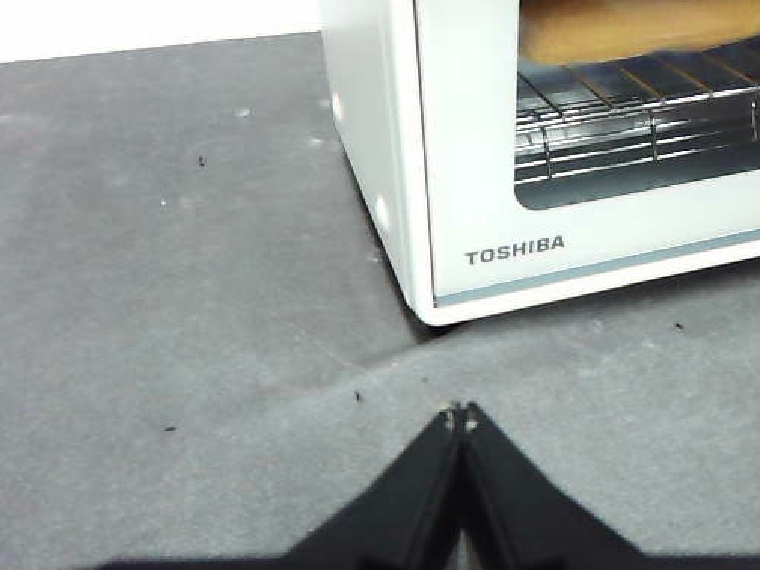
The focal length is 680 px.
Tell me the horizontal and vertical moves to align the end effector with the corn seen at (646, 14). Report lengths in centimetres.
Right: 8.4 cm, up: 7.8 cm
